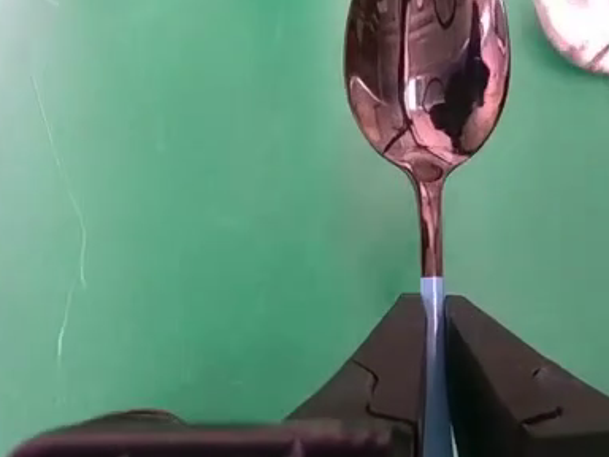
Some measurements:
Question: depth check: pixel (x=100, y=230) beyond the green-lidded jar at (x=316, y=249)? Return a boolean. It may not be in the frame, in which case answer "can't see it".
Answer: can't see it

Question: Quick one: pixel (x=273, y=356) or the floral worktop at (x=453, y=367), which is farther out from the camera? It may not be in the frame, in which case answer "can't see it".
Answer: can't see it

Question: Point to a green mat, then give the depth in inches. It may not be in the frame, in which case answer "can't see it".
Answer: (x=114, y=175), 7.7 inches

